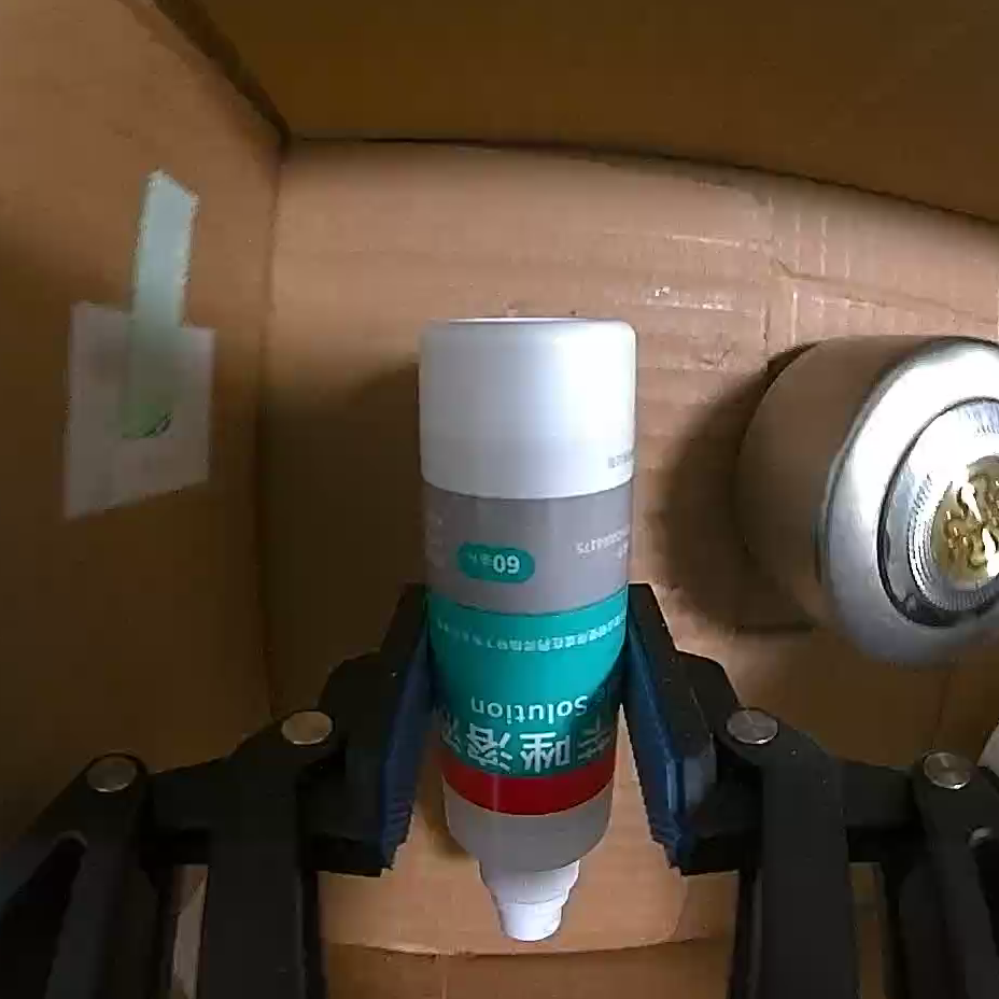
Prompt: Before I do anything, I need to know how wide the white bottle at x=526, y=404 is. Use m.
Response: Roughly 0.03 meters

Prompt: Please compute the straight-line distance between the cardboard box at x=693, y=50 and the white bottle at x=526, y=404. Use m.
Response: Roughly 0.07 meters

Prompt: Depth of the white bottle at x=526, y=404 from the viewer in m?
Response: Roughly 0.08 meters

